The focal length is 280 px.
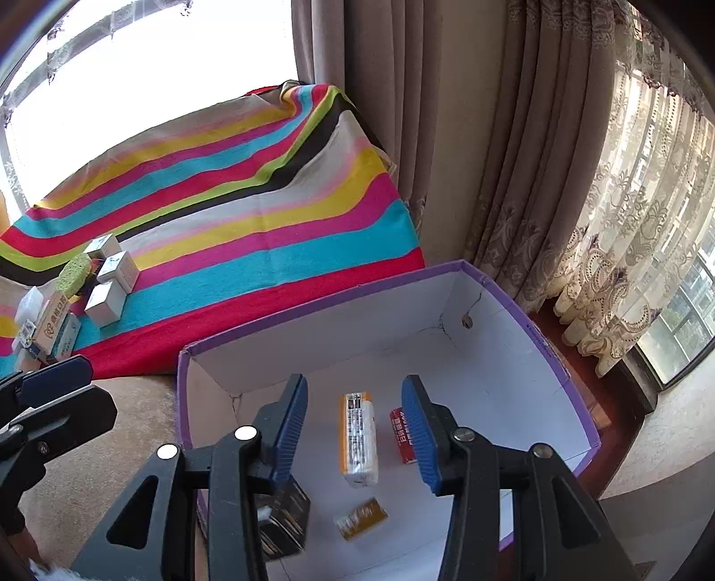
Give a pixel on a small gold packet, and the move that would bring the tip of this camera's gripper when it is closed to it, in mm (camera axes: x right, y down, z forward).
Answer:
(362, 519), offset (8, 158, 71)

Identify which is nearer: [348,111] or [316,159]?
[348,111]

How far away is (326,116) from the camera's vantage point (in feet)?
1.169

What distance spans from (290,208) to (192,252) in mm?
150

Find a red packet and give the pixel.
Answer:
(402, 436)

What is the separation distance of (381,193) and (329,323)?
170 mm

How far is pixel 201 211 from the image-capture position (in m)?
0.384

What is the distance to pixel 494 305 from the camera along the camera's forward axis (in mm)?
258

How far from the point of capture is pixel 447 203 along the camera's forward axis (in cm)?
80.7

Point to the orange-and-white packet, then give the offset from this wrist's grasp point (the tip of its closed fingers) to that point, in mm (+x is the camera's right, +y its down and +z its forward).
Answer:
(358, 439), offset (3, 58, 52)

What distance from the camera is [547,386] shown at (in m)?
0.205

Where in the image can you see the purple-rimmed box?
(553, 349)

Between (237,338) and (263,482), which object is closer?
(263,482)

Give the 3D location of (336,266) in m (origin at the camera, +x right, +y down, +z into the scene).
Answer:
(-0.017, -0.043, 0.281)

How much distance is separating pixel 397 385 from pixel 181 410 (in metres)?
0.227

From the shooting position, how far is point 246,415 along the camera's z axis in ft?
0.903

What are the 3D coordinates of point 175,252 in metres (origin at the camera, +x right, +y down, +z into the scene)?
(-0.240, -0.076, 0.311)

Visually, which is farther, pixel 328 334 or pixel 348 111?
pixel 348 111

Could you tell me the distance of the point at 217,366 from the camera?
24.0cm

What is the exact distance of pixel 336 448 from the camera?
253 millimetres

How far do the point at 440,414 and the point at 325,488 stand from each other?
0.680 ft
